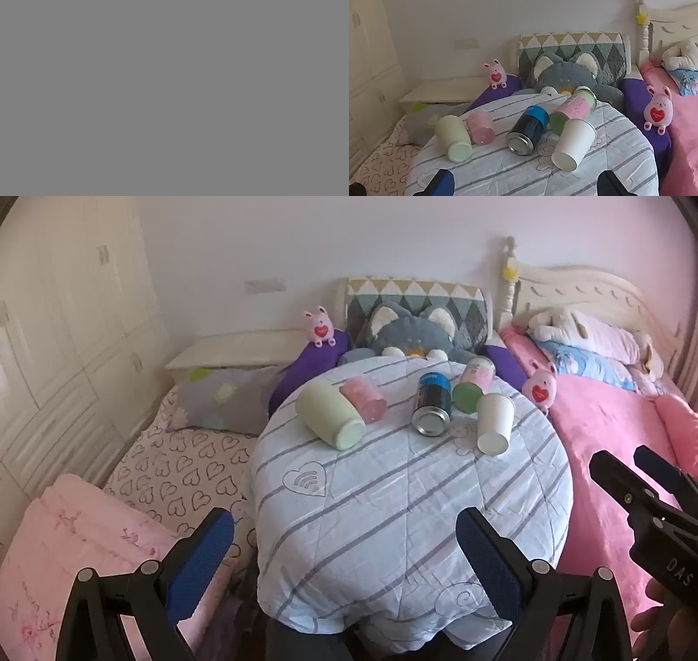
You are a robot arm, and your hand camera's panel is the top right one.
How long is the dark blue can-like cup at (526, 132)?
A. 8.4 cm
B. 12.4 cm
B
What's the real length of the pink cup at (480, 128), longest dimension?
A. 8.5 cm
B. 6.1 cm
A
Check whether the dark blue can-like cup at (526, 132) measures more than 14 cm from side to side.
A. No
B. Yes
A
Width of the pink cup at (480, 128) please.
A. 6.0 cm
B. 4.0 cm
A
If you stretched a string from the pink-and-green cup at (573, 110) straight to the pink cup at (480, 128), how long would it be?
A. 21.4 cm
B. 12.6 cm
A
